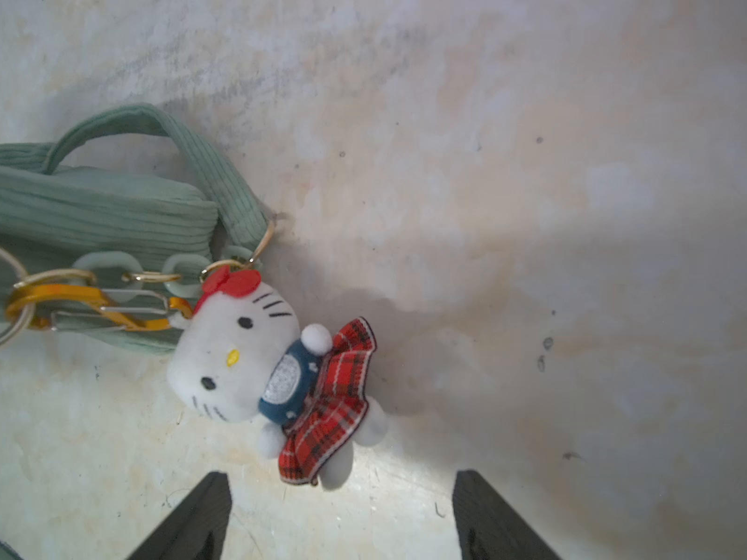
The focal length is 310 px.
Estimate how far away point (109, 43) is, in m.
0.232
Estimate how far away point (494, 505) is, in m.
0.073
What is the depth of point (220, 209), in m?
0.160
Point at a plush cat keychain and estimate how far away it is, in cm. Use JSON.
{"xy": [247, 366], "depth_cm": 11.1}
